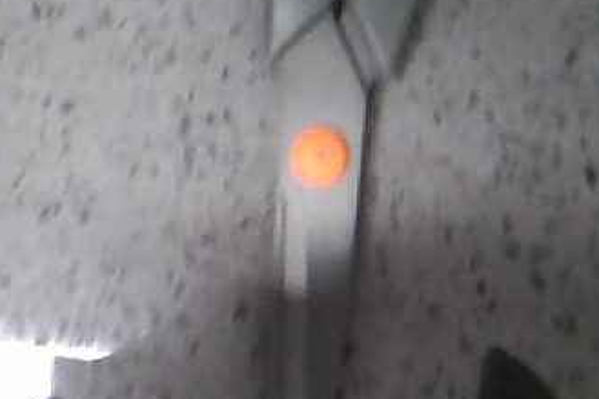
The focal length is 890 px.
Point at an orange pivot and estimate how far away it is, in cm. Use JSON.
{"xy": [319, 153], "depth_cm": 15.6}
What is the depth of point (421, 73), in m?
0.163
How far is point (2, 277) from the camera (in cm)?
16.6
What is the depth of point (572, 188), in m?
0.163
